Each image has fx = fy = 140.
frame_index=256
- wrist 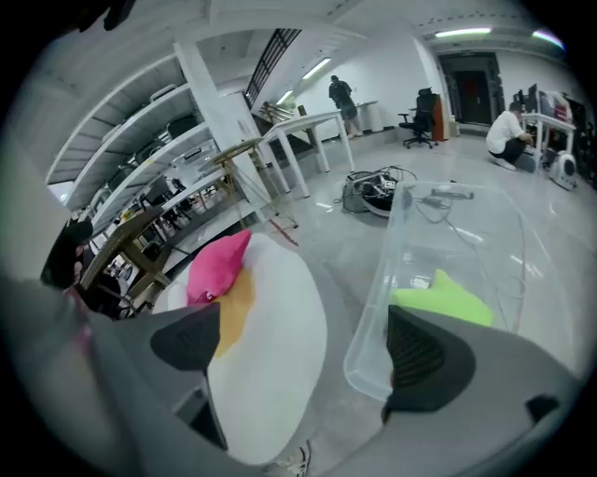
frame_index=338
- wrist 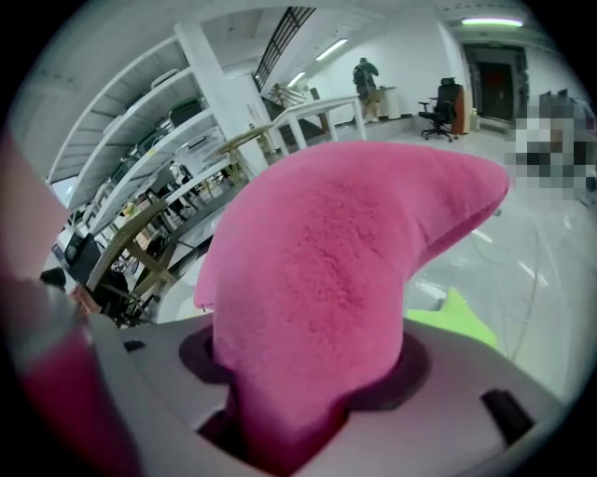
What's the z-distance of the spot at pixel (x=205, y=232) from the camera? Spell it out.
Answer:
One thousand two hundred thirty-three millimetres
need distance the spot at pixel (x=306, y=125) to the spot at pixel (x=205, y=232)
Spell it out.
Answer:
Four thousand five hundred seventy-four millimetres
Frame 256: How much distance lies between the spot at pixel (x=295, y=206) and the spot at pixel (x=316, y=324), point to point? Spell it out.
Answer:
One thousand two hundred fifty-five millimetres
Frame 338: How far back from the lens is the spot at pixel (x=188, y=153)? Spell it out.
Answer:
Nine hundred nine millimetres
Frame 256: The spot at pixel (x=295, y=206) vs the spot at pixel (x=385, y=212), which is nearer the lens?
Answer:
The spot at pixel (x=385, y=212)
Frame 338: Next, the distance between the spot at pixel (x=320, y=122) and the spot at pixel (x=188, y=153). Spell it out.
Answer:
Four thousand one hundred ninety-eight millimetres
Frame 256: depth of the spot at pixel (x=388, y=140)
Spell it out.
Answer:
Two thousand six hundred fifty-eight millimetres
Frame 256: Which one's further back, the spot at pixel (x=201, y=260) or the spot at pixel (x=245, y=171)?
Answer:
The spot at pixel (x=245, y=171)
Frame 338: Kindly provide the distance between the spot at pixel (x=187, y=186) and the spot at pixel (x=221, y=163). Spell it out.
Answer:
Three hundred fifty-one millimetres
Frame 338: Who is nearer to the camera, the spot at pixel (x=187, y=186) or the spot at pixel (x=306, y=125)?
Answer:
The spot at pixel (x=187, y=186)
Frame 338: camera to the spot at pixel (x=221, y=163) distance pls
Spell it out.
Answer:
One thousand one millimetres
